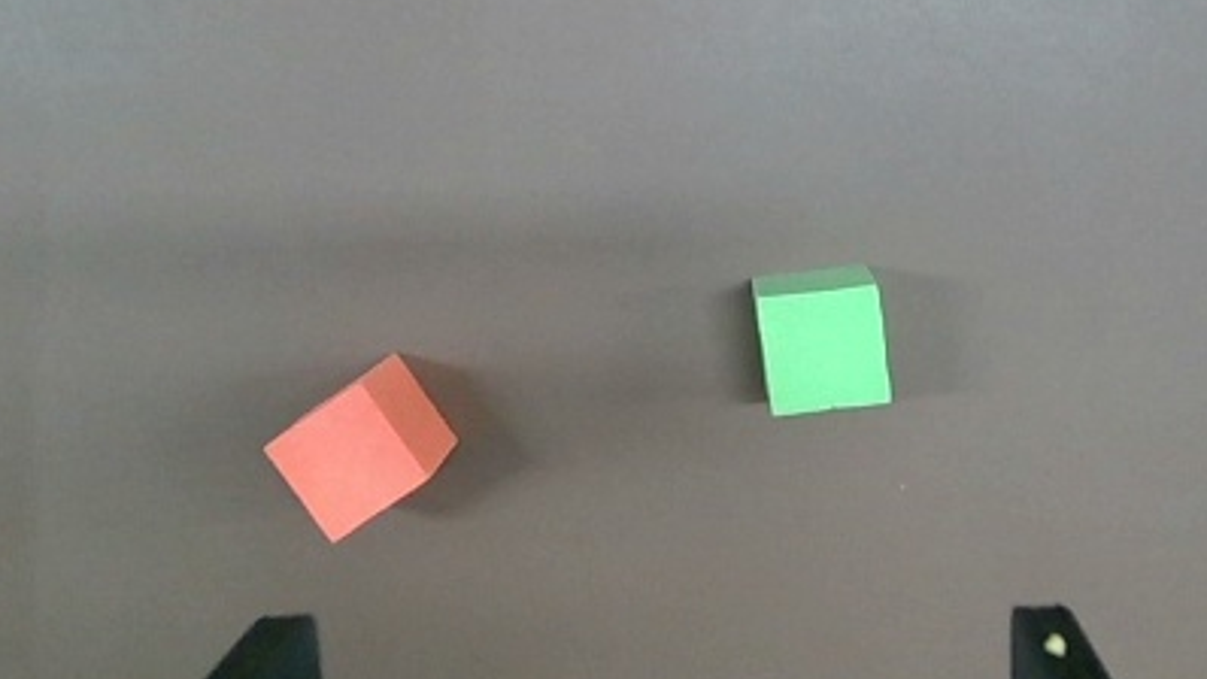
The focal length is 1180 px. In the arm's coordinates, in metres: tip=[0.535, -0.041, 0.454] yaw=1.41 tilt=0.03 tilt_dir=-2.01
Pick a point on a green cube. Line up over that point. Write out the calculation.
Green cube: pixel (823, 344)
Spot straight below the gripper: (745, 219)
Gap right in the image ≈ 0.038 m
Gap up in the image ≈ -0.053 m
Image right, in the arm's axes = (cos(yaw), sin(yaw)) = (cos(1.41), sin(1.41)) = (0.160, 0.987)
Image up, in the arm's axes = (-sin(yaw), cos(yaw)) = (-0.987, 0.160)
Move = gap right · image right + gap up · image up = 0.038 · (0.160, 0.987) + (-0.053) · (-0.987, 0.160) = (0.058, 0.029) m
Target = tip + move = (0.535, -0.041) + (0.058, 0.029) = (0.593, -0.012) m
Distance to move = √(0.058² + 0.029²) = 0.065 m
Lined up already (within 0.02 m)? 0.065 ≥ 0.02, so no
